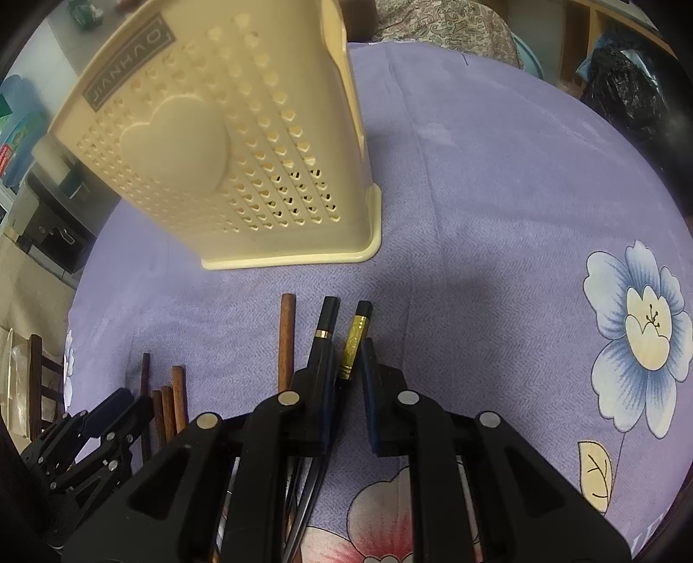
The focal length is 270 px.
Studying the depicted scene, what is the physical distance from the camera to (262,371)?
0.134m

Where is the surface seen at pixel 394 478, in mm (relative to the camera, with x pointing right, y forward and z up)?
(22, 95, -91)

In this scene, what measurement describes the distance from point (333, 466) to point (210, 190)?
5.49 inches

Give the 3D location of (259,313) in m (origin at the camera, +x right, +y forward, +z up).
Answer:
(-0.051, 0.150, -0.020)

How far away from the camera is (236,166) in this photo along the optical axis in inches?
3.54

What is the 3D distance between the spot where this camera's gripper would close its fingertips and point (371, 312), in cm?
2.3

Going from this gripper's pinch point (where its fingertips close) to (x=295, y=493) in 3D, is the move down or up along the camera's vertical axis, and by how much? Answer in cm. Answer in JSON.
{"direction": "down", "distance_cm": 6.9}

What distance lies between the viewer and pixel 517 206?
0.140 metres

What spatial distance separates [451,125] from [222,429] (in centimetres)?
24.8

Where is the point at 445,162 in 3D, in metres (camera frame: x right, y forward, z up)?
(0.071, 0.169, 0.085)

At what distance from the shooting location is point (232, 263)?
0.167 m

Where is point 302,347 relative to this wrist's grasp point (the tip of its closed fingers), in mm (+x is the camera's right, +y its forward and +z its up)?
(-24, 6, 1)

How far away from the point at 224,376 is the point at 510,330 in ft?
0.519

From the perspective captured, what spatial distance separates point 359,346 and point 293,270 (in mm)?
62

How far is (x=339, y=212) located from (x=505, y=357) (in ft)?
0.344

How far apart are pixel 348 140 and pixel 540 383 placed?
13.8 centimetres

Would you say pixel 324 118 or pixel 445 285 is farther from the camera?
pixel 445 285

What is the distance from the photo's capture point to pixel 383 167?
17.9 centimetres

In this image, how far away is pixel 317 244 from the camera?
0.143m

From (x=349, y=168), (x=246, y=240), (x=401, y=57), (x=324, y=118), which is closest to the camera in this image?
(x=324, y=118)

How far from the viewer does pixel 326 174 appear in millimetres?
96

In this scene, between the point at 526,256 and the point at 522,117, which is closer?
the point at 526,256

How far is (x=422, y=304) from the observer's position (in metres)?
0.130

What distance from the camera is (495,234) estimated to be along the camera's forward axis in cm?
13.6

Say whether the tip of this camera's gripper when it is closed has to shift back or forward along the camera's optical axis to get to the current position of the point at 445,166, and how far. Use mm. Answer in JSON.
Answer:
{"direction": "forward", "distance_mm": 38}

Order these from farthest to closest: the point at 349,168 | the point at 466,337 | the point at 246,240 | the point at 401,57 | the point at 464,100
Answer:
the point at 401,57 > the point at 464,100 > the point at 246,240 > the point at 466,337 > the point at 349,168

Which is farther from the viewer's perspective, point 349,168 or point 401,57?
point 401,57
